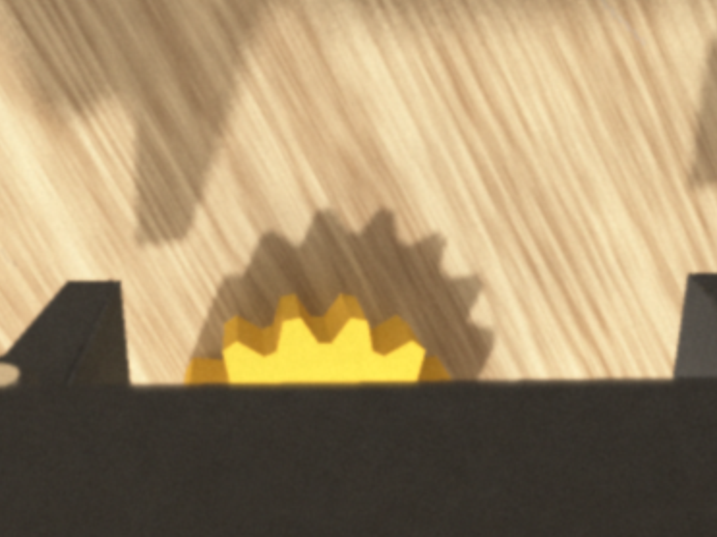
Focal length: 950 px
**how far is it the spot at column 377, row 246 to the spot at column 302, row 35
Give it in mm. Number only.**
31

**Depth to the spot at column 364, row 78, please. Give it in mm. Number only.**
128

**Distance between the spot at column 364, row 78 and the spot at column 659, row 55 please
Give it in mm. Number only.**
41

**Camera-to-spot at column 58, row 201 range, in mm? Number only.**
127

